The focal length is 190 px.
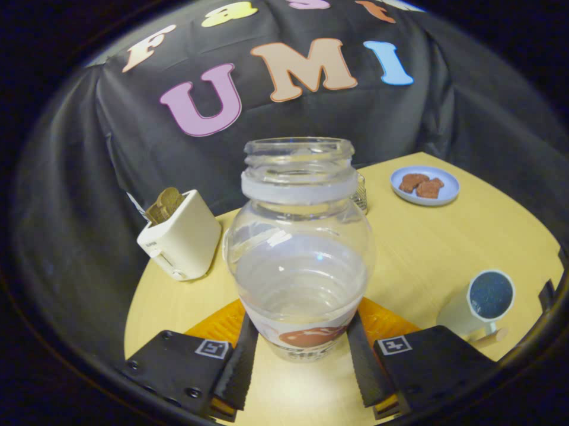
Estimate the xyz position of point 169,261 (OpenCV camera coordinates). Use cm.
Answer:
(-24.4, 11.3, 34.4)

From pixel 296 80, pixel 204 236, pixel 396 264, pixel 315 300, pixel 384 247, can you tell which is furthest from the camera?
pixel 296 80

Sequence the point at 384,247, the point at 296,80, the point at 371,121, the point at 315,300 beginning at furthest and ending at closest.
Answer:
the point at 371,121 → the point at 296,80 → the point at 384,247 → the point at 315,300

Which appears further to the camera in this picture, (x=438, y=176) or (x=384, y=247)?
(x=438, y=176)

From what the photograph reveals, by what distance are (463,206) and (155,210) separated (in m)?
0.733

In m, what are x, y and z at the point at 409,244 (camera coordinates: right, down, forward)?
(0.237, 0.067, 0.311)

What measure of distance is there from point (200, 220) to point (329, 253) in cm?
41.9

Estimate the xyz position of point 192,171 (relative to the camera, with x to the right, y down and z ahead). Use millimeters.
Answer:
(-356, -186, 677)

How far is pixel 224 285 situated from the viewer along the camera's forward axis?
36.9 cm

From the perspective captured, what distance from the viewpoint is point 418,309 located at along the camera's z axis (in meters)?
0.196

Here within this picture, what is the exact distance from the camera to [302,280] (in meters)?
0.068

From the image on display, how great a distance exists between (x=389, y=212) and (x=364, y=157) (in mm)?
406

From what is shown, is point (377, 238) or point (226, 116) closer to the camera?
point (377, 238)

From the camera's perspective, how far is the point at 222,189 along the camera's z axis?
2.417ft

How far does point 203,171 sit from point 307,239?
2.367 feet

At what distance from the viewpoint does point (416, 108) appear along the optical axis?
1.872 feet

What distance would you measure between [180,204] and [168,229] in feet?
0.398

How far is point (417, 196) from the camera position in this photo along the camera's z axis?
1.313ft

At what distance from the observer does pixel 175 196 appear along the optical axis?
1.365 feet

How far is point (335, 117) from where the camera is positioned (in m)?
0.614

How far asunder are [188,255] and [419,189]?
1.883 feet

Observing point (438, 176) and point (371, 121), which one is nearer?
point (438, 176)

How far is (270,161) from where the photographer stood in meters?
0.064
